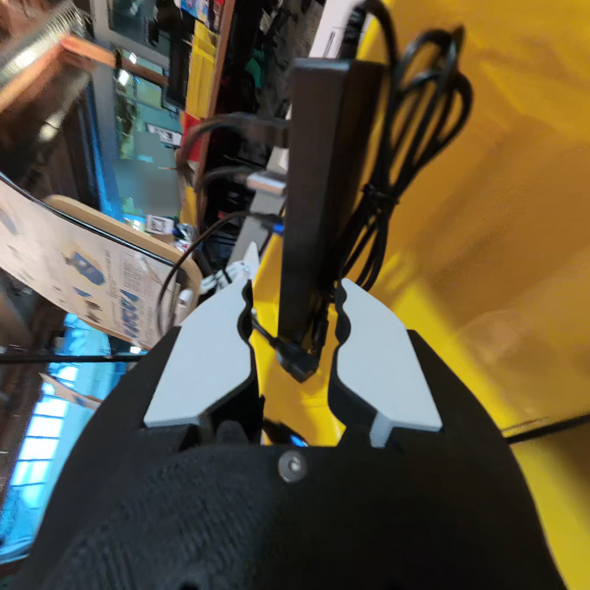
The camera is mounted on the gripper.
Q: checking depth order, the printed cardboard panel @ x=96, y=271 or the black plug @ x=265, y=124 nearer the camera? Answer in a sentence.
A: The black plug is the nearer one.
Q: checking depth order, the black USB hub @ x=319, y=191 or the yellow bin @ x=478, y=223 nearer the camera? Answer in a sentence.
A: The black USB hub is the nearer one.
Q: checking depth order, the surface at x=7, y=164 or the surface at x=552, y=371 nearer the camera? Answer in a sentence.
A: The surface at x=552, y=371 is the nearer one.
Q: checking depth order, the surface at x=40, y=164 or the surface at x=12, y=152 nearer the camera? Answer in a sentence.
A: The surface at x=12, y=152 is the nearer one.
